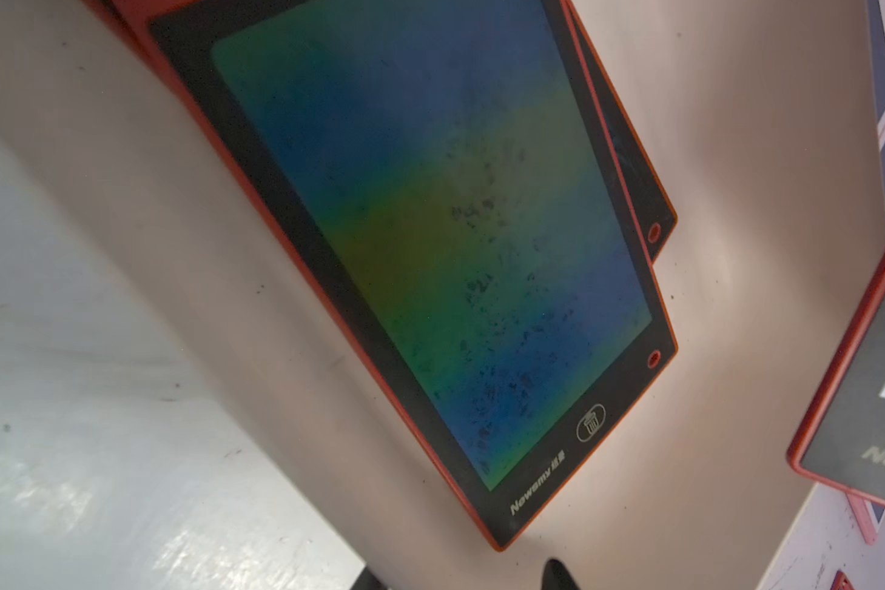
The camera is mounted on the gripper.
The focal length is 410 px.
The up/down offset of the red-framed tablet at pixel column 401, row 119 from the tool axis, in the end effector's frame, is 0.091 m up.
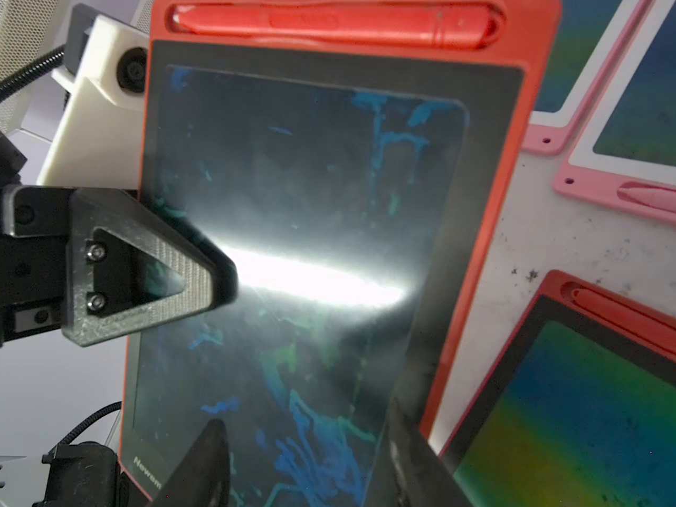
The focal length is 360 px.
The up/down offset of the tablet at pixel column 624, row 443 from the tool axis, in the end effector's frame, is 0.062 m down.
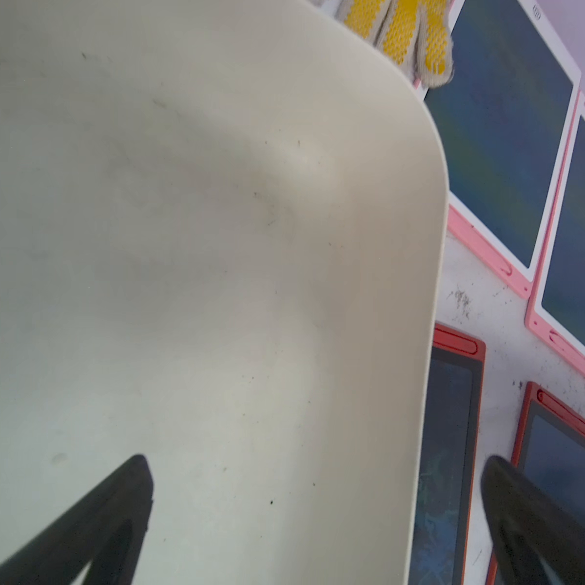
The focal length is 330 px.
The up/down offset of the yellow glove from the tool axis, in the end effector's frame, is 0.140 m up.
